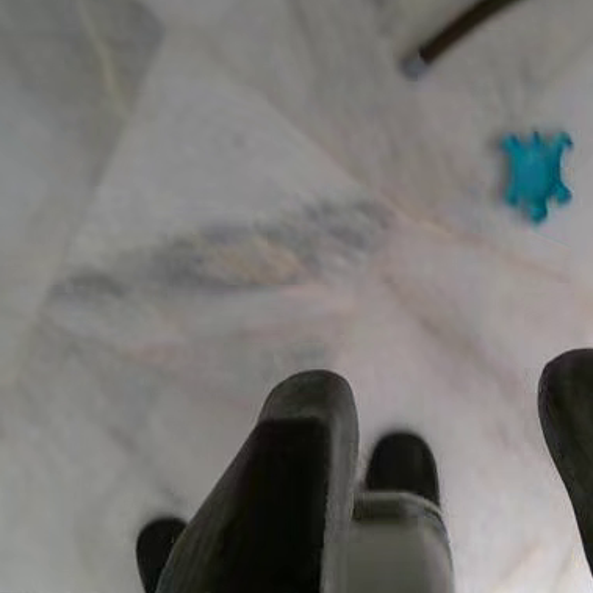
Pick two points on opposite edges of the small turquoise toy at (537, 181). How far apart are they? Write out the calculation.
Real span ~ 9.0 cm
Edge pixels: (537, 132), (537, 222)
Span in the image = 222 - 132 = 90 px
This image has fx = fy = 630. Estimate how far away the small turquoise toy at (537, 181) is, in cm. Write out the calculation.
Depth = focal length * real span / span in the image = 630 * 9.0 / 90 = 63.0 cm
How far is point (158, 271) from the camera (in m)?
0.675
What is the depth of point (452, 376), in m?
0.646
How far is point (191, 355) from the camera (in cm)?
67.0
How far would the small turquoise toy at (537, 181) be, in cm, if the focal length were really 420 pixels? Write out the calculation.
Depth = focal length * real span / span in the image = 420 * 9.0 / 90 = 42.0 cm
